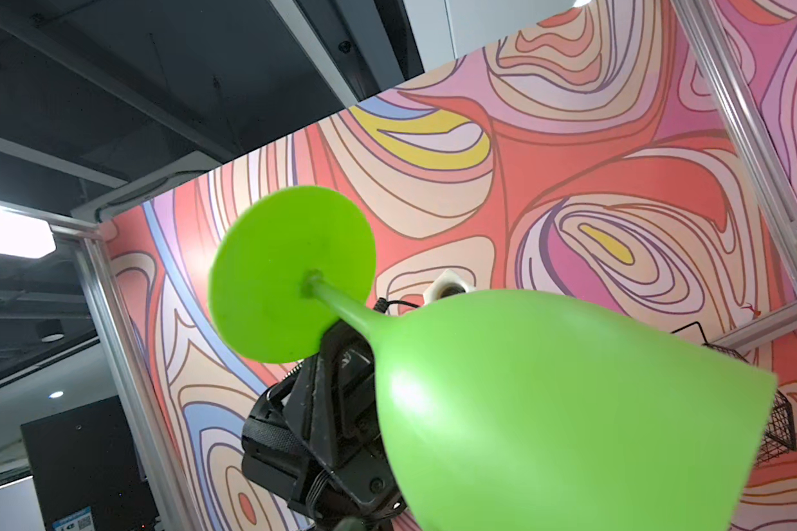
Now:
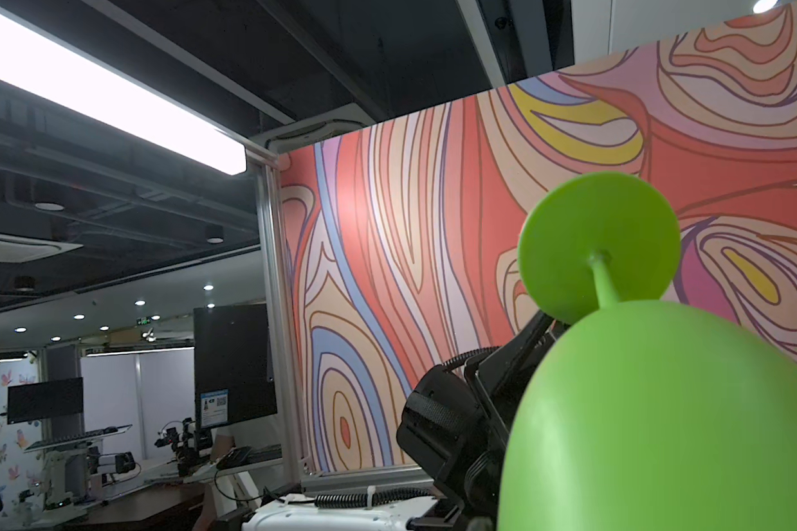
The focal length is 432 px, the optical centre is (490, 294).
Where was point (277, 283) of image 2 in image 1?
[127, 367]
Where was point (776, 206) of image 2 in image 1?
[614, 179]
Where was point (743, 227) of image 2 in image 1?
[591, 202]
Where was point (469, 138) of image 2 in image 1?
[319, 167]
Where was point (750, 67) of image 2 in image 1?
[566, 60]
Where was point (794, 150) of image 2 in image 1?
[618, 128]
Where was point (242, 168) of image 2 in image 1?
[50, 248]
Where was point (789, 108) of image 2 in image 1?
[605, 92]
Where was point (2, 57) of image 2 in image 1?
out of view
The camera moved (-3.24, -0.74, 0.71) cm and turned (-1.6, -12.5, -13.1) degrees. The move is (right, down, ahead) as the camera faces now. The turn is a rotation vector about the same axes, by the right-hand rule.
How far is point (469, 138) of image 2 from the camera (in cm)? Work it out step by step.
Same point in image 1: (319, 167)
Lens distortion: small, but non-square pixels can throw off triangulation
Estimated depth ≈ 72.3 cm
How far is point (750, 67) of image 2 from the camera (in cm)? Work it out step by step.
Same point in image 1: (566, 60)
Lens distortion: small, but non-square pixels can throw off triangulation
Estimated depth ≈ 63.6 cm
